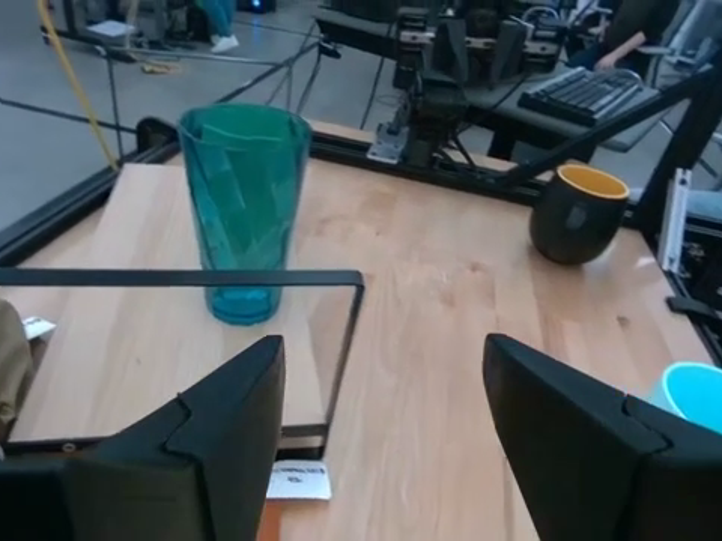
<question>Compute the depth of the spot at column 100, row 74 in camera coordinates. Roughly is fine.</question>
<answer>3589 millimetres</answer>
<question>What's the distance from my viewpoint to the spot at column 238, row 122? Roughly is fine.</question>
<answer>364 millimetres</answer>
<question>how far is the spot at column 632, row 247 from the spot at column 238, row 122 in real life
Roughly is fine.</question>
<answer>610 millimetres</answer>
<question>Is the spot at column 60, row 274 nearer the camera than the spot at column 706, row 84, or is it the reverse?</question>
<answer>The spot at column 60, row 274</answer>
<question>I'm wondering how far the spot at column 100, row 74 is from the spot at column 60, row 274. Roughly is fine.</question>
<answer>4125 millimetres</answer>
